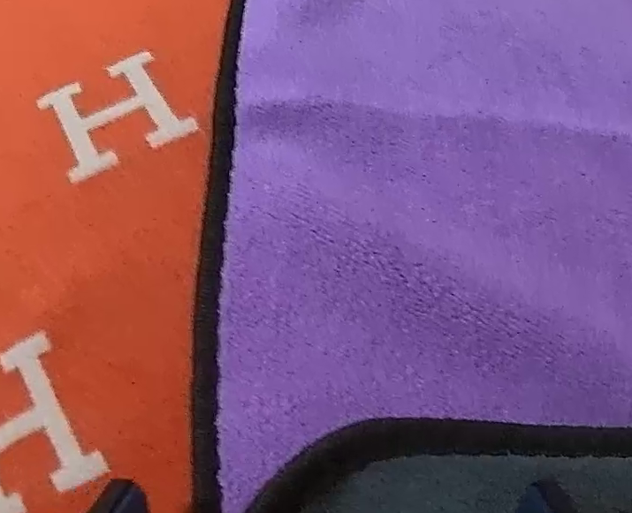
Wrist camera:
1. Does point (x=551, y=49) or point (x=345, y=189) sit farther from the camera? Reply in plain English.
Of point (x=551, y=49) and point (x=345, y=189), the more distant from the viewpoint is point (x=551, y=49).
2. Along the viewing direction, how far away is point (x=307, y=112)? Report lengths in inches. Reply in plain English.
As far as I can tell, point (x=307, y=112) is 6.7 inches from the camera.
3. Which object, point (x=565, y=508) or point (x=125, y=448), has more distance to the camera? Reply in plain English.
Between point (x=125, y=448) and point (x=565, y=508), the one that lies farther from the camera is point (x=125, y=448).
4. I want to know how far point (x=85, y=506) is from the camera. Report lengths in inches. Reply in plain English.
The camera sees point (x=85, y=506) at a depth of 4.9 inches.
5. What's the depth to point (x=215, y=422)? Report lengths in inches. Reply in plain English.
Point (x=215, y=422) is at a depth of 5.2 inches.
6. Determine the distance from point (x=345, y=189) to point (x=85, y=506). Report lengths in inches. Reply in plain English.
The distance of point (x=345, y=189) from point (x=85, y=506) is about 4.5 inches.
